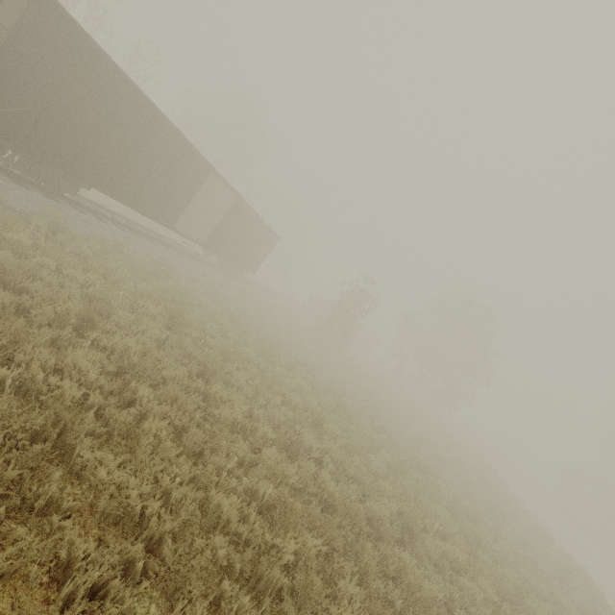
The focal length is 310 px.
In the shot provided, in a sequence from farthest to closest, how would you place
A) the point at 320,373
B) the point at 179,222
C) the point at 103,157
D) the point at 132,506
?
the point at 179,222, the point at 320,373, the point at 103,157, the point at 132,506

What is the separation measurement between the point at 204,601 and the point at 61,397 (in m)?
3.37

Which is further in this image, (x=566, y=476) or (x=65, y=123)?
(x=566, y=476)

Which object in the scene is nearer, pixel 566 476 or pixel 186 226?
pixel 186 226

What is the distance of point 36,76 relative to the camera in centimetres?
809

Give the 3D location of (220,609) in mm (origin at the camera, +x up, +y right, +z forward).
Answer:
(-3206, -922, 3262)

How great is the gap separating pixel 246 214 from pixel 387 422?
14.8 metres

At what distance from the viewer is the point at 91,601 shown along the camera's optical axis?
2.85m

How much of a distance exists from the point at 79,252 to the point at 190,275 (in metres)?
7.40

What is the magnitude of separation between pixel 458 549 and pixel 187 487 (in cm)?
728

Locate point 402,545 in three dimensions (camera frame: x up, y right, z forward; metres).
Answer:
(-5.47, 2.18, 7.07)

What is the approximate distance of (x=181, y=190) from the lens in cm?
1412

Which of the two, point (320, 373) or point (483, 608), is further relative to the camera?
point (320, 373)

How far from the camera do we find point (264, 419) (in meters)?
7.47

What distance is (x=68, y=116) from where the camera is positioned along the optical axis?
915cm

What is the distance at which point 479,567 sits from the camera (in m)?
7.47

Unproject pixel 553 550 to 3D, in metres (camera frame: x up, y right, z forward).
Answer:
(-11.46, 11.64, 14.52)

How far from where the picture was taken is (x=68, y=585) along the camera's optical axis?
8.91 feet

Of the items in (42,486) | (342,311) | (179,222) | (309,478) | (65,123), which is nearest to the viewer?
(42,486)

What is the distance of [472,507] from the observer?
11.4m
